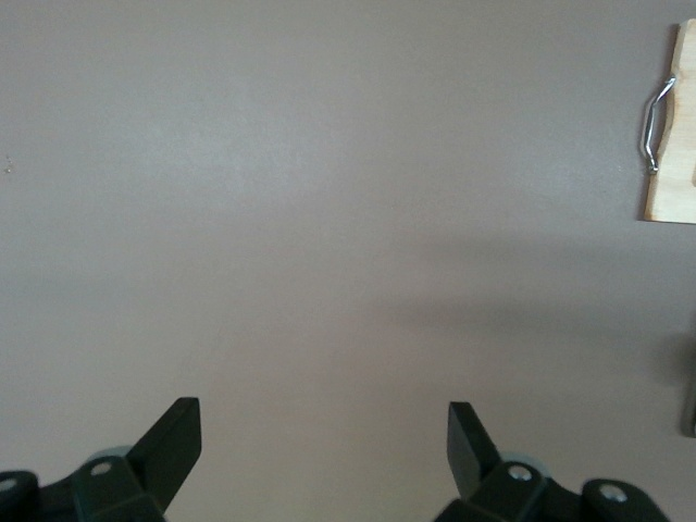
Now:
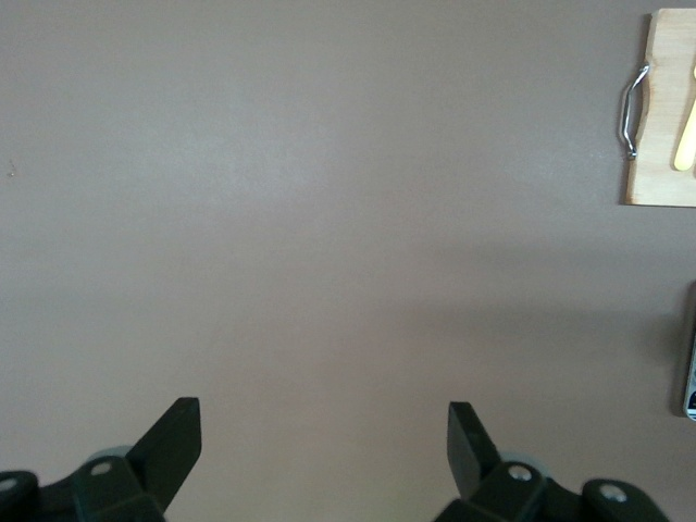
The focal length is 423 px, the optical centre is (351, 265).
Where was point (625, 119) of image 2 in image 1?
[648, 132]
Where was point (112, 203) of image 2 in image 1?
[113, 204]
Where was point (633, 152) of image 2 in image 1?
[654, 167]
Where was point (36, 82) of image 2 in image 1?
[35, 74]
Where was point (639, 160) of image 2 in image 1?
[661, 175]
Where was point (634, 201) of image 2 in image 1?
[653, 218]
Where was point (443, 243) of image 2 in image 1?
[455, 254]
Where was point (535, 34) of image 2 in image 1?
[558, 41]
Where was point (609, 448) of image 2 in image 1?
[616, 466]
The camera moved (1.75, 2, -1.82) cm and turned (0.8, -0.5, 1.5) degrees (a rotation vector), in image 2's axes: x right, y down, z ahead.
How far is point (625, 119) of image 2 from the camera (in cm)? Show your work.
Same point in image 1: (648, 132)
Lens distortion: small
Without the rotation = (648, 132) rotated by (-0.8, 0.5, -1.5) degrees = (649, 130)
Disparity in x = 649 - 625 = 24 px
Pixels from centre = 649 - 351 = 298 px
Depth = (focal length × move right - pixels from centre × move ahead) / disparity = (423 × 1.75 - 298 × (-1.82)) / 24 = (740.25 - (-542.36)) / 24 = 1282.61 / 24 = 53.4 cm
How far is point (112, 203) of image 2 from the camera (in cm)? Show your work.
Same point in image 1: (113, 204)
Lens distortion: small
Without the rotation = (113, 204) rotated by (-0.8, 0.5, -1.5) degrees = (117, 216)
Disparity in y = 216 - 203 = 13 px
Pixels from centre = 216 - 265 = -49 px
Depth = (focal length × move down - pixels from centre × move ahead) / disparity = (423 × 2 - (-49) × (-1.82)) / 13 = (846 - 89.18) / 13 = 756.82 / 13 = 58.2 cm
